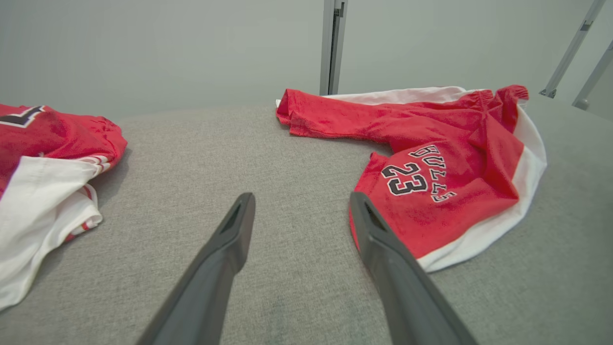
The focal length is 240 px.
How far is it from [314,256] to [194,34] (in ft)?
2.01

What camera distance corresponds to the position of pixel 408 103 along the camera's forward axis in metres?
0.36

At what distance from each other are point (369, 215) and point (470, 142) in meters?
0.22

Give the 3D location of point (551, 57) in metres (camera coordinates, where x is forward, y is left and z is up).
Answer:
(0.954, -1.034, 0.485)

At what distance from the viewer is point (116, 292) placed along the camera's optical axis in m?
0.15

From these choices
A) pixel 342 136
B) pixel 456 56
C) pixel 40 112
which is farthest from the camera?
pixel 456 56

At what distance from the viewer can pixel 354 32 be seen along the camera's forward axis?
2.239 feet

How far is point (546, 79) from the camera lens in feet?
3.36

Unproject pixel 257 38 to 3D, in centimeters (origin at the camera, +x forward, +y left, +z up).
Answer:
(61.2, 12.4, 34.1)

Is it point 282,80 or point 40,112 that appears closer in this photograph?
point 40,112

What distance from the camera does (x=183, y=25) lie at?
54.6cm

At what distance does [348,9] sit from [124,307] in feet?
2.48

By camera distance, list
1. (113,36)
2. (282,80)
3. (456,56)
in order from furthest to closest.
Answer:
(456,56) > (282,80) > (113,36)

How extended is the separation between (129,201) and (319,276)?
6.99 inches

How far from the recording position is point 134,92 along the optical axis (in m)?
0.60

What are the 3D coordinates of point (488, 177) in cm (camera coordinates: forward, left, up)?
(22.2, -16.9, -0.5)

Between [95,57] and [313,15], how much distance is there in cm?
52.9

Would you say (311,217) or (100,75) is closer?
(311,217)

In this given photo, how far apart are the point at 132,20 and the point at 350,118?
0.55 m

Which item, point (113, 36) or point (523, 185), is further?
point (113, 36)

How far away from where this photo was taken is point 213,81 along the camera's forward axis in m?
0.64

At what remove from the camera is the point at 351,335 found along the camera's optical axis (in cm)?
14.6

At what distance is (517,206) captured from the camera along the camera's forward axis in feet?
0.67
